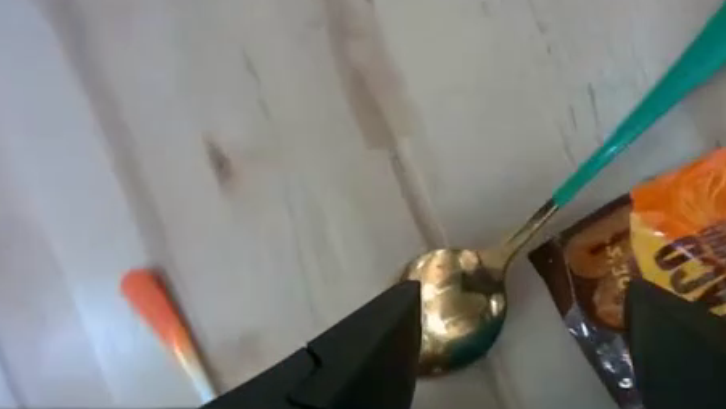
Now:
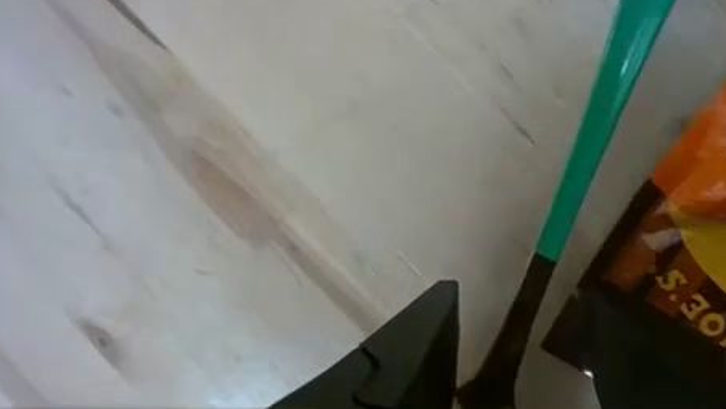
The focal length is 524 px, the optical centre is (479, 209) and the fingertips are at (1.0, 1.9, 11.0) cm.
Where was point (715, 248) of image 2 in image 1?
[644, 243]
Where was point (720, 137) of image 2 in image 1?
[670, 189]
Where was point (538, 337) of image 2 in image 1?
[528, 248]
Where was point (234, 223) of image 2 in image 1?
[363, 127]
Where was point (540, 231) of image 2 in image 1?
[553, 190]
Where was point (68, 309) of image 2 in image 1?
[205, 134]
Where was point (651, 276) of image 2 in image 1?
[604, 244]
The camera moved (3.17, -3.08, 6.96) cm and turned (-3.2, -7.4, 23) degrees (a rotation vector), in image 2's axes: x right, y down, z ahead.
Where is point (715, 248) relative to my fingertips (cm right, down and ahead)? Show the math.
Same point in image 1: (644, 243)
Lens distortion: small
Corrected for the turn = (644, 243) rotated by (3.2, 7.4, -23) degrees = (715, 131)
Parallax in y = 131 - 248 = -117 px
Pixels from centre = 131 - 209 = -78 px
Depth = (focal length * move down - pixels from centre * move ahead) / parallax = (524 * (-3.08) - (-78) * 6.96) / (-117) = (-1613.92 - (-542.88)) / (-117) = -1071.04 / (-117) = 9.2 cm
Right of the camera = (x - centre x) * depth / focal length = (715 - 479) * 9.2 / 524 = 4.1 cm
Down from the camera = (y - centre y) * depth / focal length = (248 - 209) * 9.2 / 524 = 0.7 cm
From the fingertips = (right, down, depth) - fingertips = (4.1, 0.7, 9.2) - (1.0, 1.9, 11.0) = (3.1, -1.2, -1.8) cm
Between the fingers? maybe
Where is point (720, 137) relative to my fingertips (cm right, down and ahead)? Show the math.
Same point in image 1: (670, 189)
Lens distortion: small
Corrected for the turn = (670, 189) rotated by (3.2, 7.4, -23) degrees = (720, 67)
Parallax in y = 67 - 137 = -70 px
Pixels from centre = 67 - 209 = -142 px
Depth = (focal length * move down - pixels from centre * move ahead) / parallax = (524 * (-3.08) - (-142) * 6.96) / (-70) = (-1613.92 - (-988.32)) / (-70) = -625.6 / (-70) = 8.9 cm
Right of the camera = (x - centre x) * depth / focal length = (720 - 479) * 8.9 / 524 = 4.1 cm
Down from the camera = (y - centre y) * depth / focal length = (137 - 209) * 8.9 / 524 = -1.2 cm
From the fingertips = (right, down, depth) - fingertips = (4.1, -1.2, 8.9) - (1.0, 1.9, 11.0) = (3.1, -3.1, -2.1) cm
Between the fingers? no
